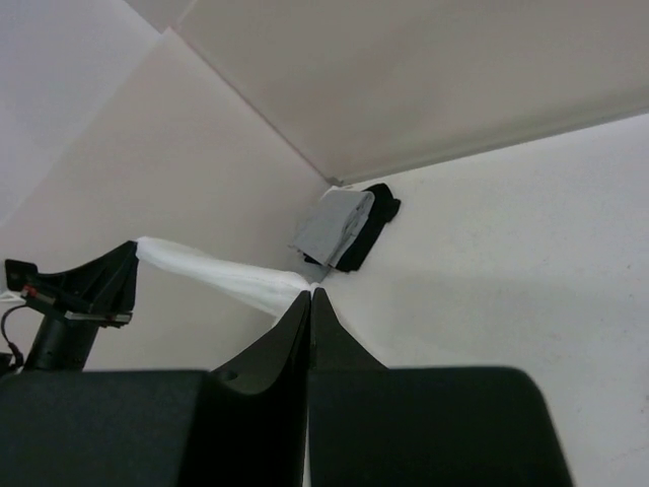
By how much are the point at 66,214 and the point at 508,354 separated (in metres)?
0.790

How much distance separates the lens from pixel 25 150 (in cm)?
71.6

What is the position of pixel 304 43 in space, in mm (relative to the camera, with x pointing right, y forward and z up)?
(-41, 761, 391)

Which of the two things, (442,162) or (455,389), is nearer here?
(455,389)

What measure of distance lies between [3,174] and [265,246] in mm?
547

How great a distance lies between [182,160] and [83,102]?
21.3 centimetres

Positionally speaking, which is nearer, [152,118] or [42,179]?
[42,179]

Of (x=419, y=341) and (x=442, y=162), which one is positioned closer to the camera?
(x=419, y=341)

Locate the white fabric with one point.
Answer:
(218,272)

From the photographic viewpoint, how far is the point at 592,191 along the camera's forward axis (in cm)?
57.8

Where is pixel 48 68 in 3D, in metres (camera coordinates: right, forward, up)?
(-0.523, 0.741, 0.336)

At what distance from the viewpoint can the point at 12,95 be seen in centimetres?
70.7

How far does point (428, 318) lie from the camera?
656 millimetres

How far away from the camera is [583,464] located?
417 mm

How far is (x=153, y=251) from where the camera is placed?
405 millimetres

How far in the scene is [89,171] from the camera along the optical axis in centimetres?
77.0

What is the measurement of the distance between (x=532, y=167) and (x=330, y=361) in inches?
27.94

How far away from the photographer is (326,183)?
1.187 m
